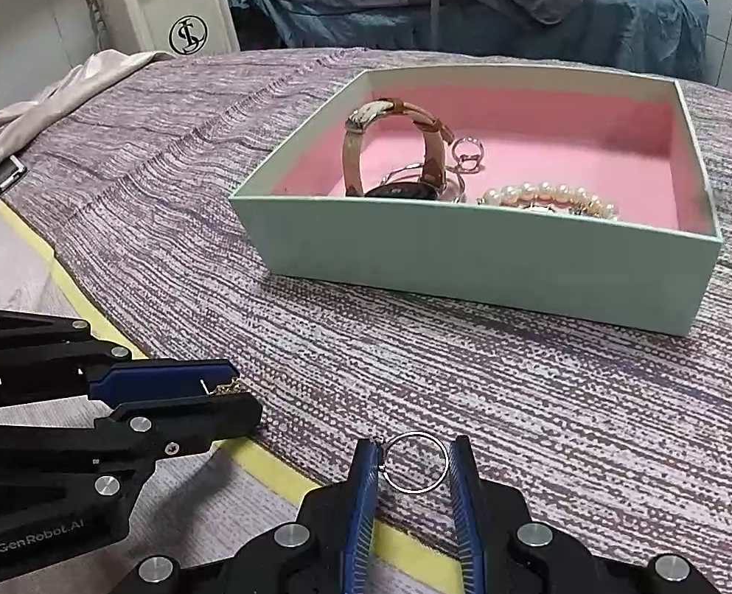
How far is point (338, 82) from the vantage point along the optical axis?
0.383m

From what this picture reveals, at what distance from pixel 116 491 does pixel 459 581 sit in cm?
9.6

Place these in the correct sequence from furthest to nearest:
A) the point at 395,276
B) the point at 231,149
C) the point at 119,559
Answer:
the point at 231,149
the point at 395,276
the point at 119,559

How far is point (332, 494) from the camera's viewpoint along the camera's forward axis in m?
0.093

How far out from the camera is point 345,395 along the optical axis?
16.4 centimetres

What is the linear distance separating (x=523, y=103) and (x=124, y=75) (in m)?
0.683

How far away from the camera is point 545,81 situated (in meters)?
0.229

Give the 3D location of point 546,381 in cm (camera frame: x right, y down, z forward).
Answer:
(6.2, 2.9, 14.6)

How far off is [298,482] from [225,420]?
0.032 metres

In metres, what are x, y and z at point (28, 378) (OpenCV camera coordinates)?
(-0.123, 0.026, 0.128)

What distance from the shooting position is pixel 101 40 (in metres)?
1.191

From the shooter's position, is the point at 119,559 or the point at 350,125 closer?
the point at 119,559

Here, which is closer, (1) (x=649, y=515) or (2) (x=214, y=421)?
(1) (x=649, y=515)

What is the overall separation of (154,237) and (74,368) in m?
0.151

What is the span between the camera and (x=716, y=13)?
0.756 metres

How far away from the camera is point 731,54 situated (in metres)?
0.788

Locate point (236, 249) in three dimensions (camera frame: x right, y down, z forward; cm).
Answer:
(-7.3, -2.7, 24.8)

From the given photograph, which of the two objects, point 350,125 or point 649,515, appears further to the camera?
point 350,125

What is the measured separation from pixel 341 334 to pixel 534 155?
6.14 inches

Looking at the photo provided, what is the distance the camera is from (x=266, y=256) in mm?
219

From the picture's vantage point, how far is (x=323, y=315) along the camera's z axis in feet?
0.651

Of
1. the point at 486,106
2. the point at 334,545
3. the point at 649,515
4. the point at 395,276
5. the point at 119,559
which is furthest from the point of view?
the point at 486,106

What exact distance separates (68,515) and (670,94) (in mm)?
310
